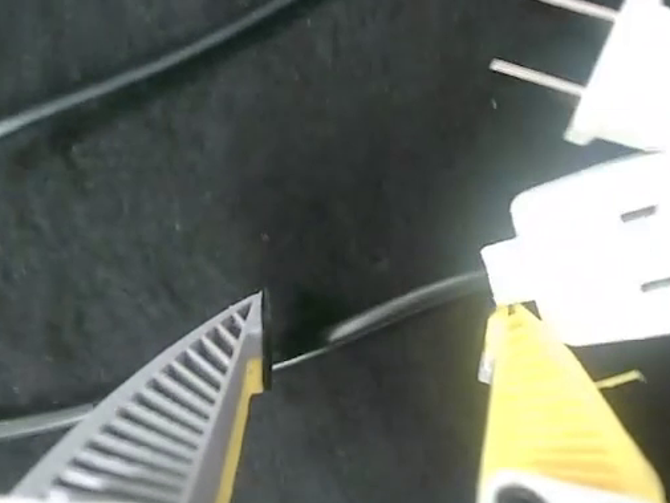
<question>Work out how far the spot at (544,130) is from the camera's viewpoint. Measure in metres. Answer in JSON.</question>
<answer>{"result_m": 0.114}</answer>
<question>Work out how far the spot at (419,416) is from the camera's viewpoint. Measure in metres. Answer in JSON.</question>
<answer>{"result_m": 0.126}</answer>
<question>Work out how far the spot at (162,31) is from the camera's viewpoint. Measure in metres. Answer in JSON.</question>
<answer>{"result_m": 0.120}</answer>
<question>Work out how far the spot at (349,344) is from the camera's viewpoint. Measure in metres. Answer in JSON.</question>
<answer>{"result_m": 0.126}</answer>
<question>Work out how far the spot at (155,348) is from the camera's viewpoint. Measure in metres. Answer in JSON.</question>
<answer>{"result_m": 0.131}</answer>
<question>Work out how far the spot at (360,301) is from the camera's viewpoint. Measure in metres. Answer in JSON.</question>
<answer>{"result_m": 0.124}</answer>
